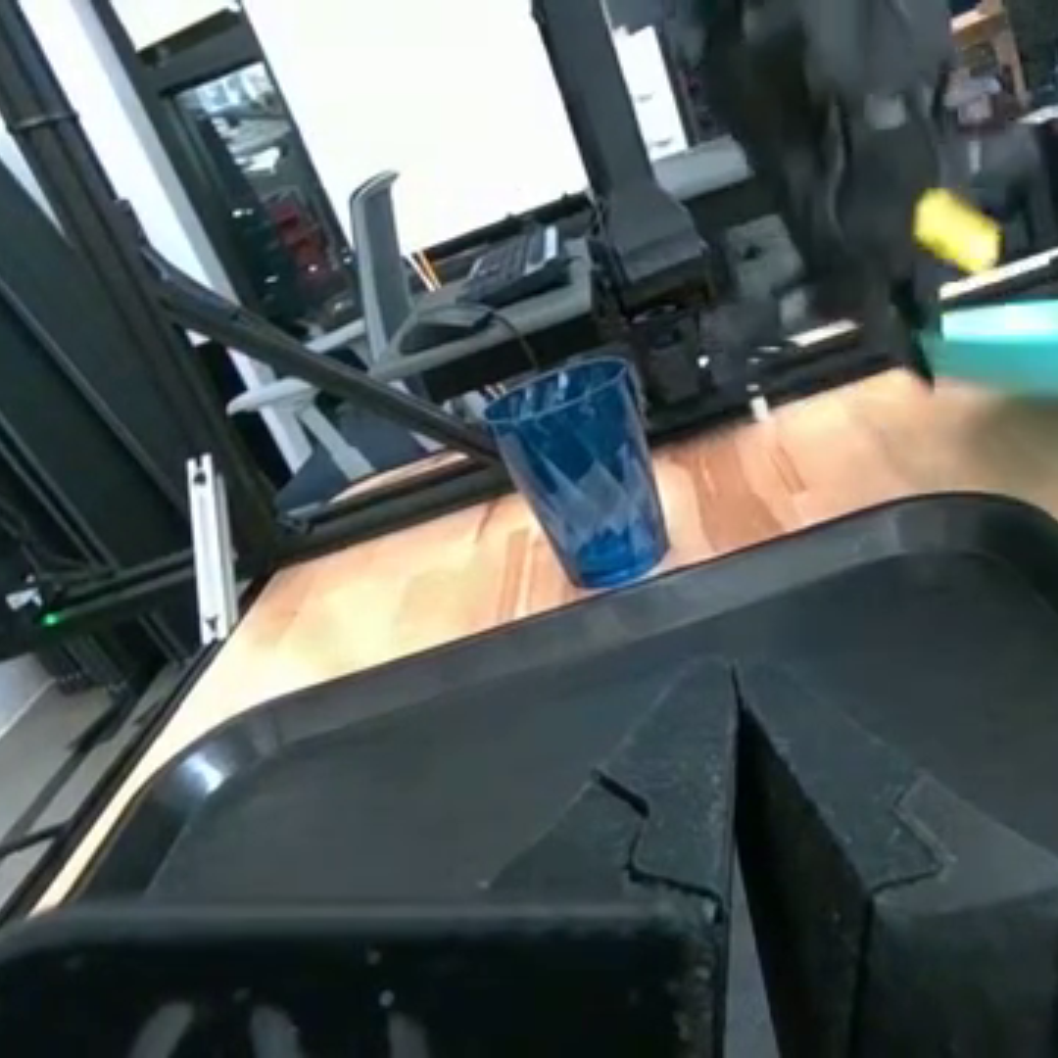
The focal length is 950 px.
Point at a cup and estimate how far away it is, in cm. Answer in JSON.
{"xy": [565, 421], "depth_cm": 47.5}
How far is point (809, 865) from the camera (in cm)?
7.2
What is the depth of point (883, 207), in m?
0.42
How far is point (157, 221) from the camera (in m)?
3.09
